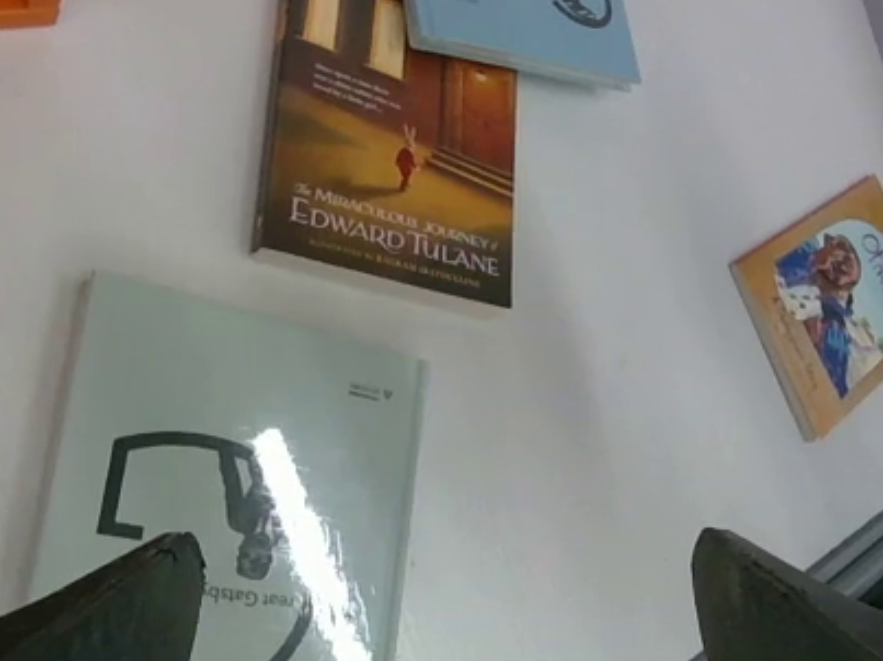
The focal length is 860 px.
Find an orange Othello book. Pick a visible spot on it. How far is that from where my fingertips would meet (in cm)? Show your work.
Where the fingertips would meet: pixel (443, 553), depth ~ 14.9 cm
Orange Othello book: pixel (838, 298), depth ~ 60.0 cm
Forward = object depth - fingertip depth = 60.0 - 14.9 = 45.1 cm
Right of the fingertips ~ 28.1 cm
Down from the fingertips ~ -12.1 cm
Total distance = sqrt(forward**2 + right**2 + down**2) = sqrt(45.1**2 + 28.1**2 + (-12.1)**2) = 54.5 cm
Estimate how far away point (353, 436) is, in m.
0.385
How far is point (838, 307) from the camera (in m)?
0.599
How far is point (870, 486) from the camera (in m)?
0.603
